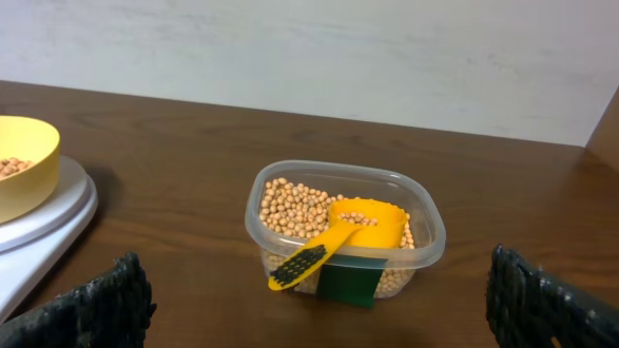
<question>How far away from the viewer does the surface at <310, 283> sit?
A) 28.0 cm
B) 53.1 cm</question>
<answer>A</answer>
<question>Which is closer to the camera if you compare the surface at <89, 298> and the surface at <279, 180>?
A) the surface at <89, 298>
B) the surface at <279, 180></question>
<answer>A</answer>
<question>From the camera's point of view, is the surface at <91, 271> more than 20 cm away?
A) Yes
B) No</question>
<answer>A</answer>
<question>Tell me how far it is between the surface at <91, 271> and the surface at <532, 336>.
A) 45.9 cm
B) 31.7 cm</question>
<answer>B</answer>
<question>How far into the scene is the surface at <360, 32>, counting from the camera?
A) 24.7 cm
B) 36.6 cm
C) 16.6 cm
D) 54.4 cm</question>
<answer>D</answer>
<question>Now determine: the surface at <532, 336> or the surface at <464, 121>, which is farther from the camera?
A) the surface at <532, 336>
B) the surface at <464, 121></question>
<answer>B</answer>
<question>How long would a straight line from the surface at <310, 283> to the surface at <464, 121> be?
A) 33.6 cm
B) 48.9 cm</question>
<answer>B</answer>
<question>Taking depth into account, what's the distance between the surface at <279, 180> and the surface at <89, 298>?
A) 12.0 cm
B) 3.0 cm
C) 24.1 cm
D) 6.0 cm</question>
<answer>C</answer>
